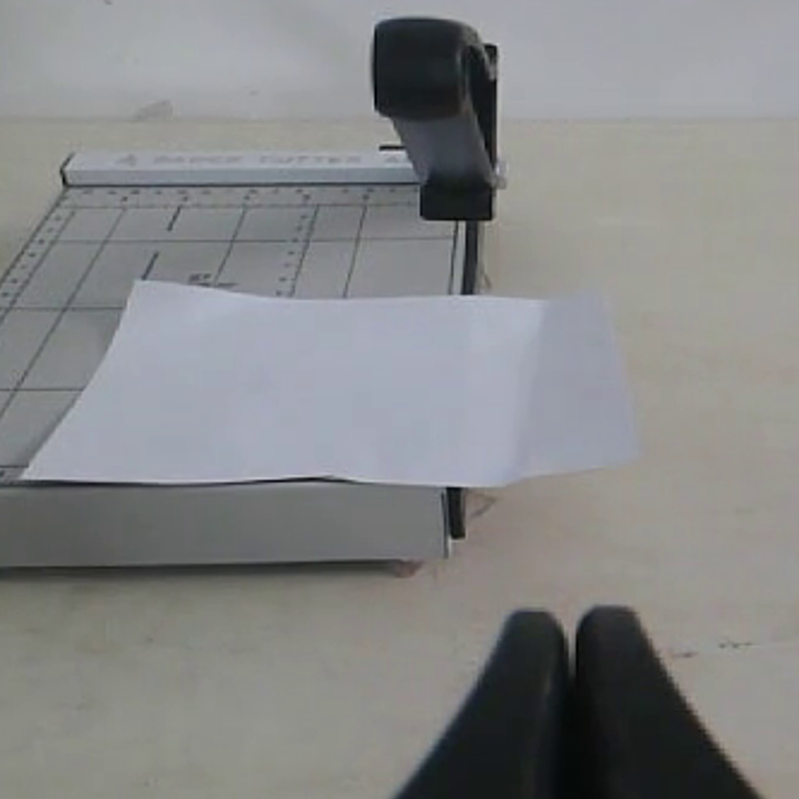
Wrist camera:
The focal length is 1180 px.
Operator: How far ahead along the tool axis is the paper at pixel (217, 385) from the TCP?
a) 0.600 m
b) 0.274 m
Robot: b)
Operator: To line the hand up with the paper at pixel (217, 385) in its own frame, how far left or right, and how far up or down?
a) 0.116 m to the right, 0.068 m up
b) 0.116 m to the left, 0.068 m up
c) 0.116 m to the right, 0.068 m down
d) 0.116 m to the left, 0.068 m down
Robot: d)
